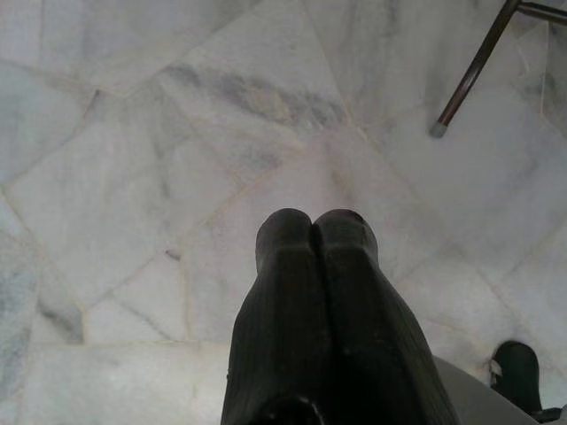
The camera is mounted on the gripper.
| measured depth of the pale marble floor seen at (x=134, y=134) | 0.704 metres. |
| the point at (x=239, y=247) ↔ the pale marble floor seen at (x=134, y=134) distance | 0.313 metres. |
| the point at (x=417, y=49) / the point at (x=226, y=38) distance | 0.382 metres. |
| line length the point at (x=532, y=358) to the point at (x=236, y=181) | 0.585 metres. |
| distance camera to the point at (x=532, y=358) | 0.577 metres. |
